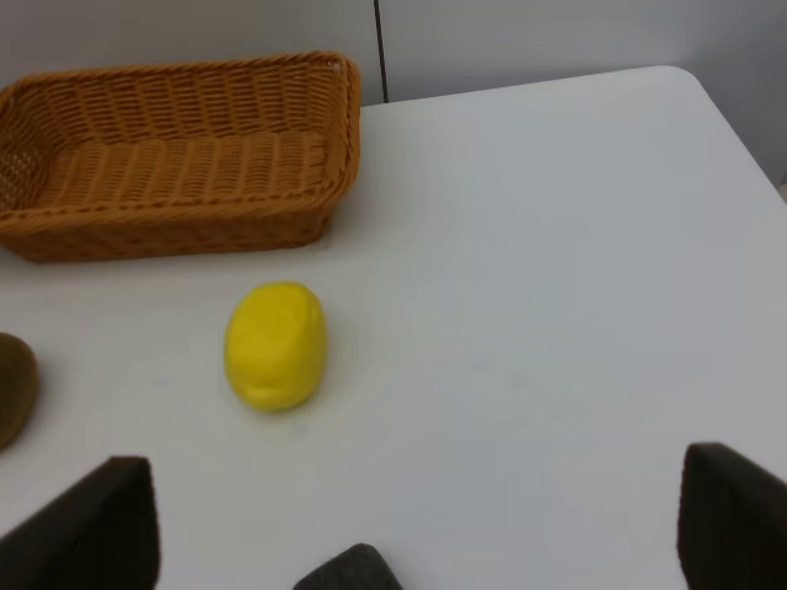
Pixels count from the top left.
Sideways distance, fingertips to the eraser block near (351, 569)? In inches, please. Left by 0.9 in.
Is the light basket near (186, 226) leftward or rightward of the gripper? Left.
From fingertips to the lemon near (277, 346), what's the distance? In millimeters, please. 307 mm.
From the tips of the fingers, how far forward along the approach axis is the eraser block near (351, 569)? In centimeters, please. 19.1 cm.
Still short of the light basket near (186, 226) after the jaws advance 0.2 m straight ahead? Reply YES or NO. YES.
